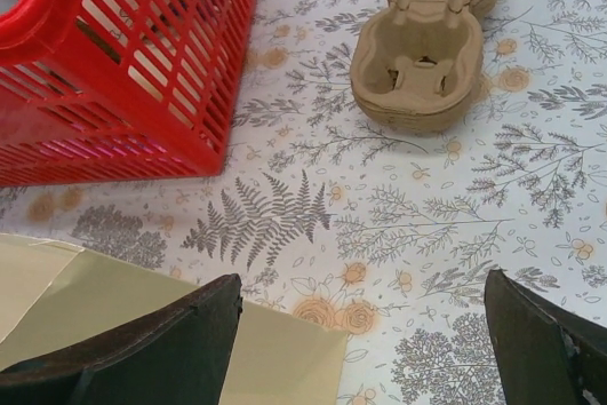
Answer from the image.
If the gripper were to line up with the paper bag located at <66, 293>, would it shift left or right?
Left
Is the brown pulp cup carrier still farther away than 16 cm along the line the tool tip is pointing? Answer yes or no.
Yes
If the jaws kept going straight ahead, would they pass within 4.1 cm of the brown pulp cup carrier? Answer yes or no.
No
